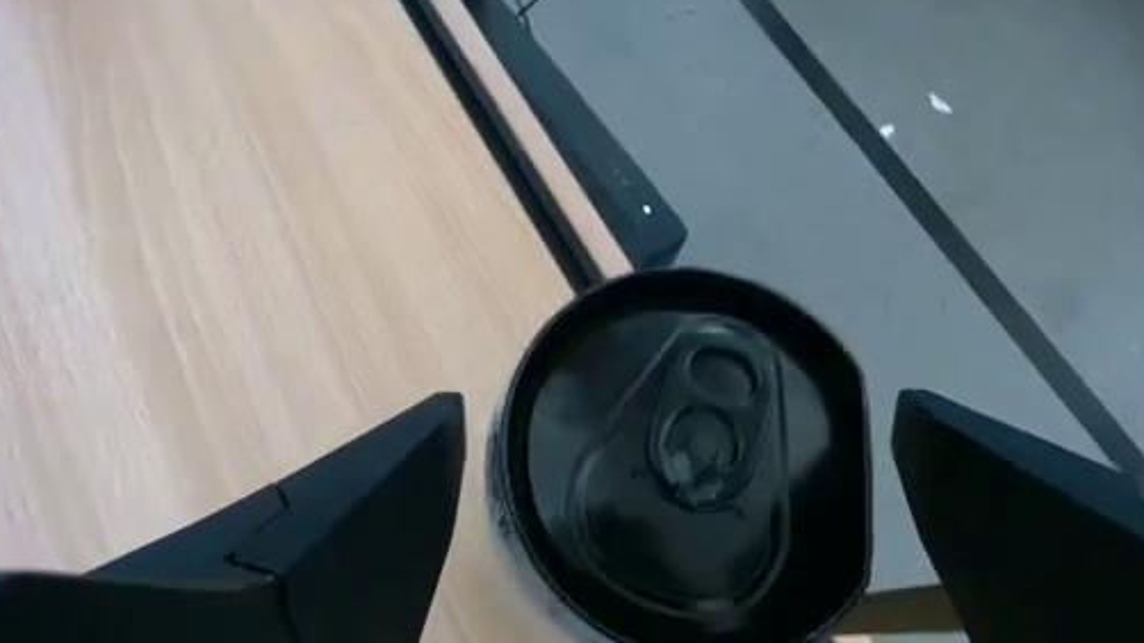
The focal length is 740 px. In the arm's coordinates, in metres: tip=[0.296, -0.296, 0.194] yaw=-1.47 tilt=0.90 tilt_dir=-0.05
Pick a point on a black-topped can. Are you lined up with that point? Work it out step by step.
Black-topped can: at (680, 464)
Where the gripper would land if lowered vertically: (689, 416)
Gap right in the picture ≈ -0.003 m
Gap up in the picture ≈ -0.007 m
Picture right, in the arm's axes = (cos(yaw), sin(yaw)) = (cos(-1.47), sin(-1.47)) = (0.101, -0.995)
Picture up, in the arm's axes = (-sin(yaw), cos(yaw)) = (0.995, 0.101)
Move = gap right × picture right + gap up × picture up = -0.003 × (0.101, -0.995) + (-0.007) × (0.995, 0.101) = (-0.007, 0.002) m
New position = tip + move = (0.296, -0.296) + (-0.007, 0.002) = (0.289, -0.294) m
Length of the move = √((-0.007)² + 0.002²) = 0.007 m
Lined up (within 0.02 m)? 0.007 < 0.02, so yes
